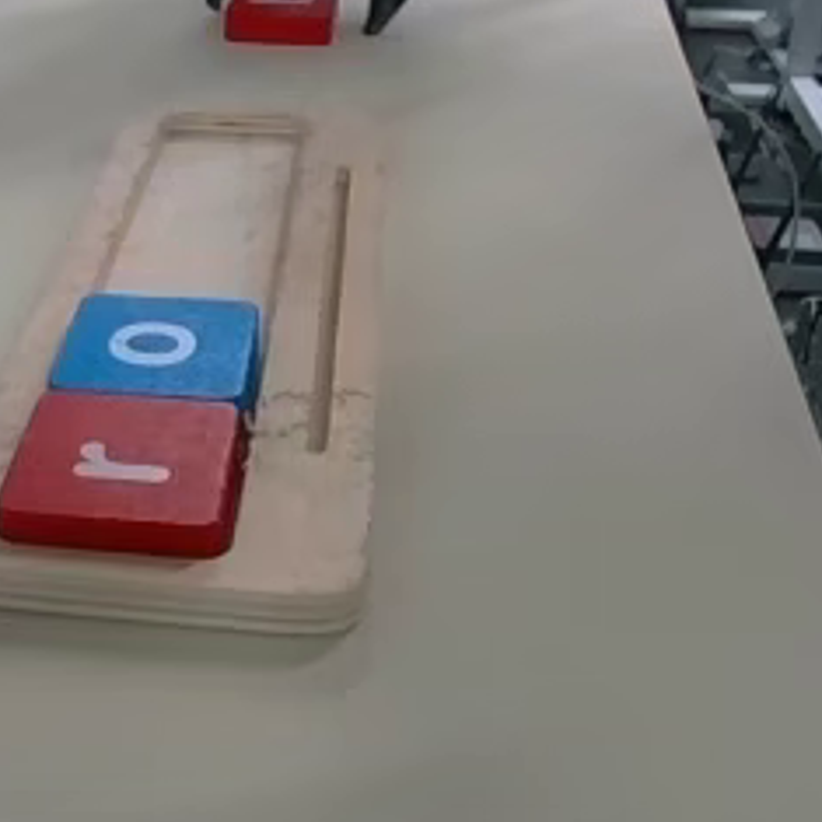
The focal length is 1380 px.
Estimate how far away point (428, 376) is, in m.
0.247
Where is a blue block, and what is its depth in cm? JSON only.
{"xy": [145, 348], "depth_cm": 22.2}
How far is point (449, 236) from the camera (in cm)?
29.6
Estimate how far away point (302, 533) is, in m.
0.190
